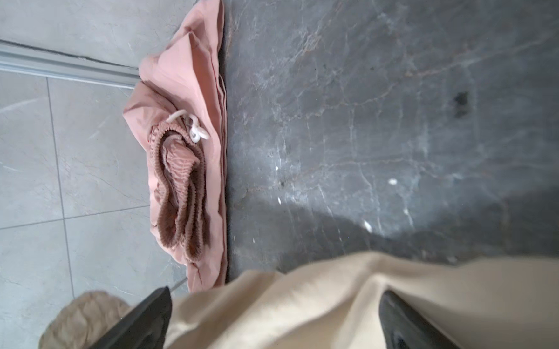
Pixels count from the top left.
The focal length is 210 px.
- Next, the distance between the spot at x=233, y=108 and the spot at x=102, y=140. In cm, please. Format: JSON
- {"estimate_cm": 42.8}
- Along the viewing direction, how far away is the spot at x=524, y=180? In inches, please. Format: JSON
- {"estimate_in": 2.7}
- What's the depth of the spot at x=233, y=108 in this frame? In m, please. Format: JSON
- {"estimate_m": 0.203}
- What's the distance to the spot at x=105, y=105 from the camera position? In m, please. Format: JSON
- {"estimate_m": 0.463}
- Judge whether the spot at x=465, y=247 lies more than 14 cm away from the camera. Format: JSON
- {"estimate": false}
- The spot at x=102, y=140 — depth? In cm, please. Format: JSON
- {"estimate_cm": 46.1}
